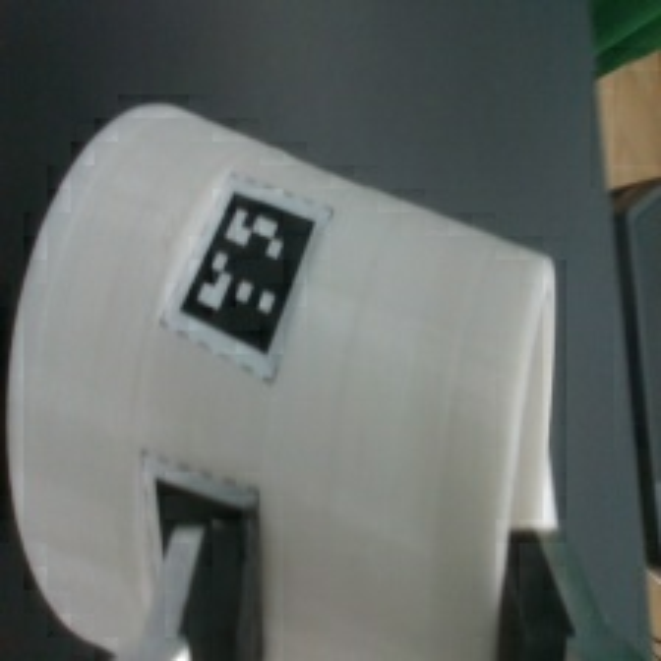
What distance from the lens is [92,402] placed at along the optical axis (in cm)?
8.3

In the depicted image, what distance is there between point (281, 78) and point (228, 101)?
29 mm

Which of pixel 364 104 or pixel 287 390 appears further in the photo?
pixel 364 104

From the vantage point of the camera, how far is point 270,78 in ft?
0.718

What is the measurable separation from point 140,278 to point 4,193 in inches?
4.40

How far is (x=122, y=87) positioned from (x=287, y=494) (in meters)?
0.148

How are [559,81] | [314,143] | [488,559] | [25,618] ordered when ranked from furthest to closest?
[559,81], [314,143], [25,618], [488,559]

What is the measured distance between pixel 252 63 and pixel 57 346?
0.147 metres

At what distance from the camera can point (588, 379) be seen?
360mm

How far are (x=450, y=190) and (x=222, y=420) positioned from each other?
0.761ft

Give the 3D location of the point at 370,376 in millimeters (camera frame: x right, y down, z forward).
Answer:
(6, 5, 75)

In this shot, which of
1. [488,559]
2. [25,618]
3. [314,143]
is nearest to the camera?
[488,559]

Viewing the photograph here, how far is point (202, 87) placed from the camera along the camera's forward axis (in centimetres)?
20.1

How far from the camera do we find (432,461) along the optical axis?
2.82 inches

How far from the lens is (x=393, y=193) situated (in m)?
0.260

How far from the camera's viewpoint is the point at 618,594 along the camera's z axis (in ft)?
1.236

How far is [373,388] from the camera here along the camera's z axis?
7.5cm

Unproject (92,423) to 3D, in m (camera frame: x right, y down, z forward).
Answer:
(-0.043, 0.010, 0.084)

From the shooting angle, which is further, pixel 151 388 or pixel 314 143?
pixel 314 143

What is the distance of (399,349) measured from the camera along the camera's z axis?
7.6cm

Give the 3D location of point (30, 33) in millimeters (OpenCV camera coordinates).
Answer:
(-108, -58, 166)

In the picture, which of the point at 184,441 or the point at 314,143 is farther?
the point at 314,143

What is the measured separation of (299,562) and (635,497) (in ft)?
1.368
